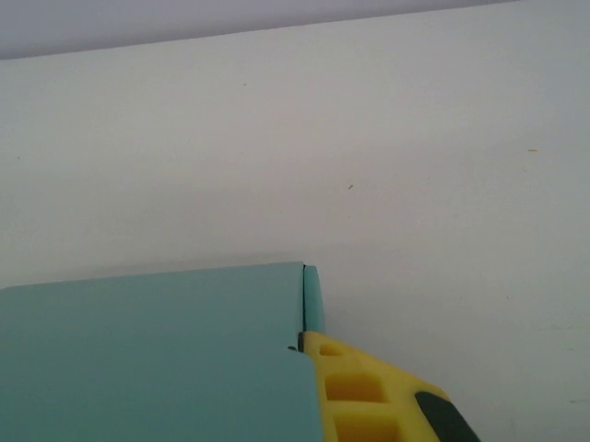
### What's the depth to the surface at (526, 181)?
~230mm

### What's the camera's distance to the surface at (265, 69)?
~343mm

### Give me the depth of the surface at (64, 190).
~263mm

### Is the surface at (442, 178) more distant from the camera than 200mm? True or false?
true

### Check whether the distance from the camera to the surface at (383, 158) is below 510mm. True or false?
true

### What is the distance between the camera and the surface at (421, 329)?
~177mm

